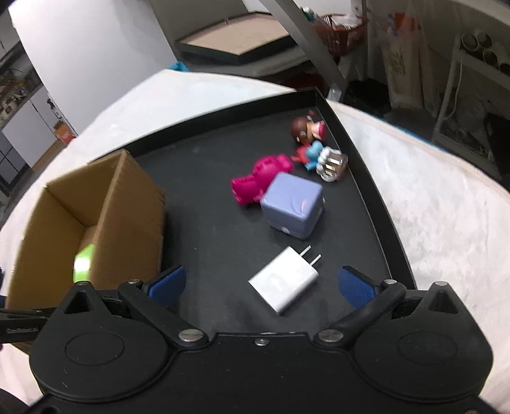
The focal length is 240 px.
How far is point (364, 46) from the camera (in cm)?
55.4
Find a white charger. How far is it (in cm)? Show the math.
Location: (284, 284)
Edge pixels: (274, 258), (304, 290)
Apparent size = √((304 - 274)² + (290 - 258)²) = 44 px
Physical size ≈ 3.5 cm
Depth = focal length · physical size / apparent size = 240 · 3.5 / 44 = 19.1 cm
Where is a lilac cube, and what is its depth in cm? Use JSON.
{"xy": [291, 205], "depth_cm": 18.8}
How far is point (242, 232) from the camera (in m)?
0.230
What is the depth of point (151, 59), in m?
1.254
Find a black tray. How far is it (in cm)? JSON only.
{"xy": [210, 223], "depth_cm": 24.3}
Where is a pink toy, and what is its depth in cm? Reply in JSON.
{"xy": [260, 176], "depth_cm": 22.3}
